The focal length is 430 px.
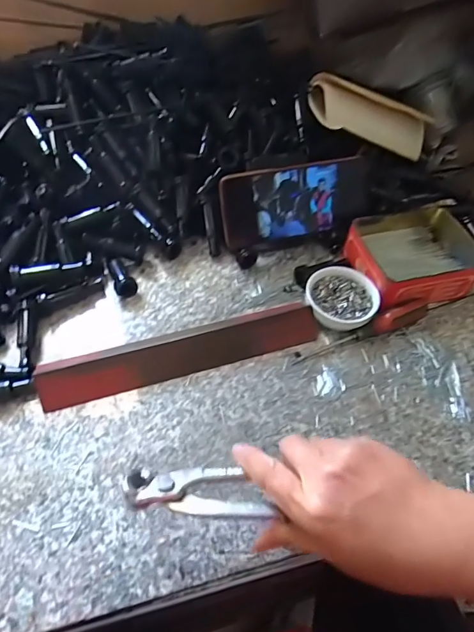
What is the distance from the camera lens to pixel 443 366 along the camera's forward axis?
424 millimetres

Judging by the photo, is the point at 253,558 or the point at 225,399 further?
the point at 225,399

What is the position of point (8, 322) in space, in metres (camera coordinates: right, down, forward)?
(-0.221, 0.007, 0.420)

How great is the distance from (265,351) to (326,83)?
0.336 metres

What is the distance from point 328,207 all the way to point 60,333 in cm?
36.9

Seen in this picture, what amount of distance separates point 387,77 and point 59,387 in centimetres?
61.7

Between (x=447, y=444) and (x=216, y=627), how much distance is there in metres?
0.714

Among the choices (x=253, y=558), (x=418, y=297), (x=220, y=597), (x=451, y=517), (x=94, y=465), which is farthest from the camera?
(x=220, y=597)

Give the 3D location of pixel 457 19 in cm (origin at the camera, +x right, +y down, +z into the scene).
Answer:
(29.9, -40.3, 58.8)

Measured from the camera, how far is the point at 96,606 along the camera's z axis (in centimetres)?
29.3

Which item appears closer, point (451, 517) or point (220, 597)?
point (451, 517)

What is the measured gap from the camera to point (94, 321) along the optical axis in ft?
1.897

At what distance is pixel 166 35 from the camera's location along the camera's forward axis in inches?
20.61

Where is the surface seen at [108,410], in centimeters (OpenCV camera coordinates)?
(-11.2, 8.3, 37.9)

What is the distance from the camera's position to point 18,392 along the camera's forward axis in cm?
37.9

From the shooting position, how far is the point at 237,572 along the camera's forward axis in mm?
311

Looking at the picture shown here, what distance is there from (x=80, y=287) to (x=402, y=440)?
346 millimetres

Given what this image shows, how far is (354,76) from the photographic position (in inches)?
22.75

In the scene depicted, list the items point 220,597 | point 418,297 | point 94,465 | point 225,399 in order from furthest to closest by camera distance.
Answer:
1. point 220,597
2. point 418,297
3. point 225,399
4. point 94,465

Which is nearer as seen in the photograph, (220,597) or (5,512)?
(5,512)

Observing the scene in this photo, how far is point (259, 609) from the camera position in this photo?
866mm

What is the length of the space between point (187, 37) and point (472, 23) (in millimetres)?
391

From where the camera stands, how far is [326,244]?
0.521 m
